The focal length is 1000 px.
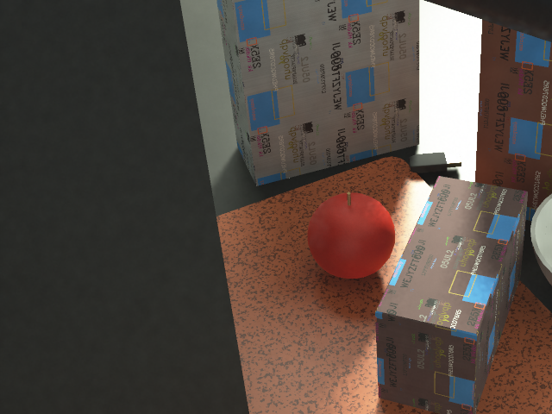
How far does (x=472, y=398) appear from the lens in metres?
0.603

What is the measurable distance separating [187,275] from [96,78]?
0.131 metres

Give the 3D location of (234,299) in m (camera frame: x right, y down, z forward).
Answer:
(-0.030, 0.067, 0.720)

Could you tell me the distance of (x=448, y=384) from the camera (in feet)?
1.979

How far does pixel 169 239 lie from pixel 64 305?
0.213ft

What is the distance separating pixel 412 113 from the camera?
0.825 metres

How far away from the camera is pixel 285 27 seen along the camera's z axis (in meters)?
0.742

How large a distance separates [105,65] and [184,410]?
0.237m

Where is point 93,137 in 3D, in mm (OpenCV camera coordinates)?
(-84, -32, 463)

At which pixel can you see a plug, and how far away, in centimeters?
(433, 162), 81.0 centimeters

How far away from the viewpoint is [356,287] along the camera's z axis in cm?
71.8

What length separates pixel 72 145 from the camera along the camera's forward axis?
1.517 ft

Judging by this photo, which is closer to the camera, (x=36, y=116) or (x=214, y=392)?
(x=36, y=116)

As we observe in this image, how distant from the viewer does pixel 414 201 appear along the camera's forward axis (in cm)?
78.7

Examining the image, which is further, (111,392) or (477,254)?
(477,254)

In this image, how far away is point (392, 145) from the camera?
839mm

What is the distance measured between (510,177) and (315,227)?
0.156 m

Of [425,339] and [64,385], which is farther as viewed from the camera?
[425,339]
